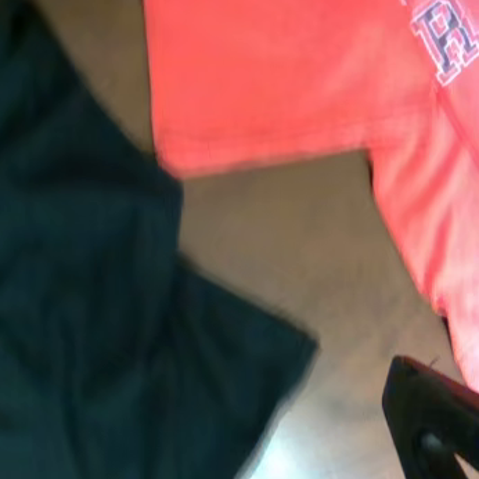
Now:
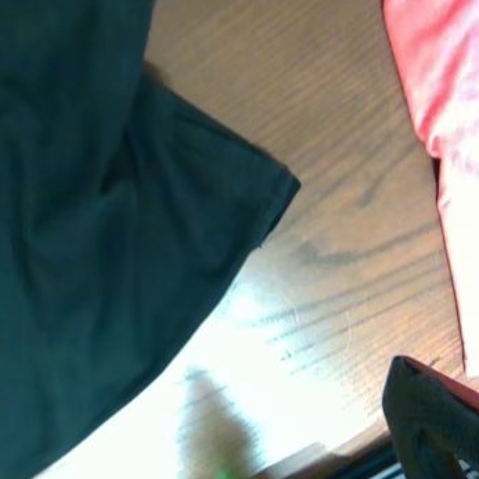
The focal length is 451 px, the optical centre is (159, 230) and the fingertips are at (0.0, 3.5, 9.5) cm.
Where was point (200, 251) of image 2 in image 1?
[233, 410]
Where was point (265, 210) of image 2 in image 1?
[290, 370]
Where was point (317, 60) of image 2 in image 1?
[323, 238]
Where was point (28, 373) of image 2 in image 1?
out of view
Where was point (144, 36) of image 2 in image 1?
[176, 235]
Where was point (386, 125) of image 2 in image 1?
[392, 288]
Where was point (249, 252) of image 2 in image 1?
[279, 409]
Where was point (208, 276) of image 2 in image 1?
[242, 432]
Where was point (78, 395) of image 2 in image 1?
out of view
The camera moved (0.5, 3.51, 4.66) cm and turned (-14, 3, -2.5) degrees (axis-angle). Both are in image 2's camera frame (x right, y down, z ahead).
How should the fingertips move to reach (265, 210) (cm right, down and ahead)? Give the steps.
Same point in image 1: (290, 370)
Lens distortion: small
Corrected for the turn = (290, 370) rotated by (14, -3, 2.5) degrees = (256, 259)
Parallax in y = 259 - 210 = 49 px
Pixels from centre = 259 - 230 = 29 px
Depth = (focal length * move down - pixels from centre * move ahead) / parallax = (451 * 3.51 - 29 * 4.66) / 49 = (1583.01 - 135.14) / 49 = 1447.87 / 49 = 29.5 cm
Right of the camera = (x - centre x) * depth / focal length = (265 - 159) * 29.5 / 451 = 6.9 cm
Down from the camera = (y - centre y) * depth / focal length = (210 - 230) * 29.5 / 451 = -1.3 cm
From the fingertips = (right, down, depth) - fingertips = (6.9, -1.3, 29.5) - (0.0, 3.5, 9.5) = (6.9, -4.8, 20.0) cm
Is that point where the fingertips would close? no
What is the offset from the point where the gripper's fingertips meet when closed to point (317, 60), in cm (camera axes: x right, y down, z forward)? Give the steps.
Same point in image 1: (323, 238)
Lens distortion: small
Corrected for the turn = (323, 238) rotated by (14, -3, 2.5) degrees = (302, 134)
Parallax in y = 134 - 60 = 74 px
Pixels from centre = 134 - 230 = -96 px
Depth = (focal length * move down - pixels from centre * move ahead) / parallax = (451 * 3.51 - (-96) * 4.66) / 74 = (1583.01 - (-447.36)) / 74 = 2030.37 / 74 = 27.4 cm
Right of the camera = (x - centre x) * depth / focal length = (317 - 159) * 27.4 / 451 = 9.6 cm
Down from the camera = (y - centre y) * depth / focal length = (60 - 230) * 27.4 / 451 = -10.3 cm
From the fingertips = (right, down, depth) - fingertips = (9.6, -10.3, 27.4) - (0.0, 3.5, 9.5) = (9.6, -13.8, 17.9) cm
Is that point where the fingertips would close? no
